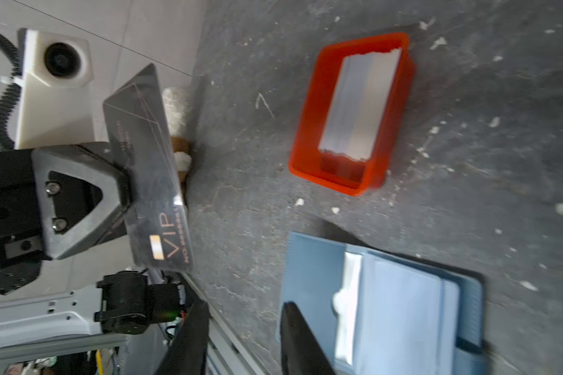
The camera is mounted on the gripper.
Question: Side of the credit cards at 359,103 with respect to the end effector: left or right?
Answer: right

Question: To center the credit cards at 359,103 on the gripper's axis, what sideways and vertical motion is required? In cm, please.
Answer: right by 10.1, up by 2.5

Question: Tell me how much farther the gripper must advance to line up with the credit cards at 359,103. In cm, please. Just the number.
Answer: 16.4

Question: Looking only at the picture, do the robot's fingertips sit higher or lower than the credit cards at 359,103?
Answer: lower

